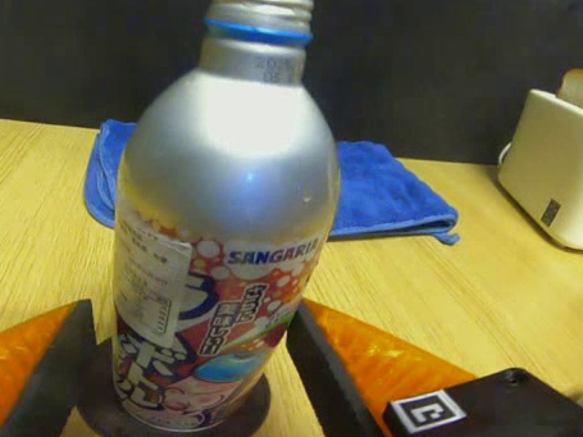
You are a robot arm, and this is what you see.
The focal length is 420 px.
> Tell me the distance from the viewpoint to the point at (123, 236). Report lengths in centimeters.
The camera is 9.1 centimeters from the point at (123, 236).
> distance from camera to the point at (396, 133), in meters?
Looks like 0.474 meters.
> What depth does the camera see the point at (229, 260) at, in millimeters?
That's 84 millimeters.
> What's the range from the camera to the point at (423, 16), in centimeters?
36.9 centimeters or so.
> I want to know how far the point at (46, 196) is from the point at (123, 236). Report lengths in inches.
It's about 8.3 inches.
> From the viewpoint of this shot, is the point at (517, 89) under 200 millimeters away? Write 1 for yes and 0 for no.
0
